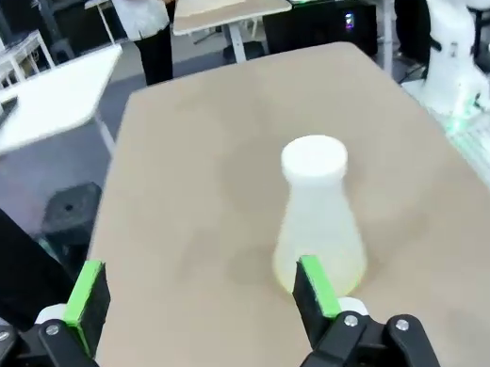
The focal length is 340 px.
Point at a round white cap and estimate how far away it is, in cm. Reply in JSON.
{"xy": [314, 159], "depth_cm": 25.5}
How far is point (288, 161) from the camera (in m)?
0.263
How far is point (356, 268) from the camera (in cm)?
32.4
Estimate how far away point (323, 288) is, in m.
0.119
